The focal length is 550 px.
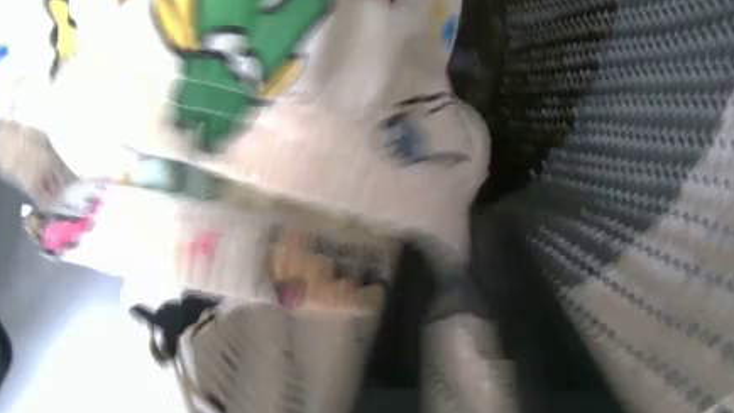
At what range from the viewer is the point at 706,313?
280 mm

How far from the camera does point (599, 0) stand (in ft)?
1.669

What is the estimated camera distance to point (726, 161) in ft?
1.125

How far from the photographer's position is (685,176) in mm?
365

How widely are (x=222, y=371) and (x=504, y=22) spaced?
55.3 centimetres

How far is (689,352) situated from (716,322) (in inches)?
1.00

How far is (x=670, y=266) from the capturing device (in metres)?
0.322

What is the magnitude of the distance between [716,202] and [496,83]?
0.334 metres

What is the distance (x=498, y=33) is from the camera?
632 millimetres

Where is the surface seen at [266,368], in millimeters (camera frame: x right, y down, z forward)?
(-39, 63, 213)

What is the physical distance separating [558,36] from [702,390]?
0.416m

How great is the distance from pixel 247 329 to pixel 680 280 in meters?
0.252

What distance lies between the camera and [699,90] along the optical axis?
388 millimetres

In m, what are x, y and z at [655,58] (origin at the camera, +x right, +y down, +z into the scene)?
(0.240, -0.123, 0.437)

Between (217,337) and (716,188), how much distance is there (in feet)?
1.052

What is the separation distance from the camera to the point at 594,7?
515mm

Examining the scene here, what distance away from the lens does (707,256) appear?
309mm

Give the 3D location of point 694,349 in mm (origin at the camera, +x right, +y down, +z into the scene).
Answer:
(170, 74, 264)
